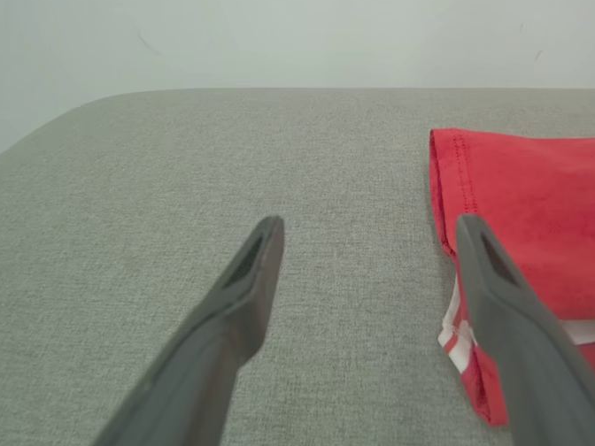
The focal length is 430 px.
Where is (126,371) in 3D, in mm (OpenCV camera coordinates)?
(-82, 72, 221)

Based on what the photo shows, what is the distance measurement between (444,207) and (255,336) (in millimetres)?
180

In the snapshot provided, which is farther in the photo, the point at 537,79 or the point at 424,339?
the point at 537,79

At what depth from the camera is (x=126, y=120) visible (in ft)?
1.52

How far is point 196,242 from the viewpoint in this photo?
11.10 inches

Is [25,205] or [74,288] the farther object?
[25,205]

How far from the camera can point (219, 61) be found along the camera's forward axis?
2.224 ft

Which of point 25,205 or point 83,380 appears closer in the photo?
point 83,380

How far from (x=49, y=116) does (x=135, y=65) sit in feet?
0.66

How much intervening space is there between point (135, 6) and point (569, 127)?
614mm

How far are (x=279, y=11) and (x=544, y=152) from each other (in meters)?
0.49

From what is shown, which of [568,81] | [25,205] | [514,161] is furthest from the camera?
[568,81]

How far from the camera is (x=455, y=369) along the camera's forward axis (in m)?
0.19

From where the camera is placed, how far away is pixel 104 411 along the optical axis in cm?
20.6

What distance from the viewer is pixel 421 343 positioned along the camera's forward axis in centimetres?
20.4

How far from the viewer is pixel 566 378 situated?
0.203 feet

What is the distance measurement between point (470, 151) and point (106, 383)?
0.769 feet

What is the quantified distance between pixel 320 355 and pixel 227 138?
0.778 ft

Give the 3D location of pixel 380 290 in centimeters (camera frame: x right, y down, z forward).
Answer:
(4.5, 3.7, 23.0)

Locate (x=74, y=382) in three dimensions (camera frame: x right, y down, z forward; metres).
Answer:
(-0.105, 0.076, 0.219)

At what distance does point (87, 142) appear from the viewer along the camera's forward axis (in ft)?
1.42

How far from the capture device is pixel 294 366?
0.686 ft

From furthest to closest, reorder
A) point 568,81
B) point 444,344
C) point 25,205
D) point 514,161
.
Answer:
point 568,81
point 25,205
point 514,161
point 444,344
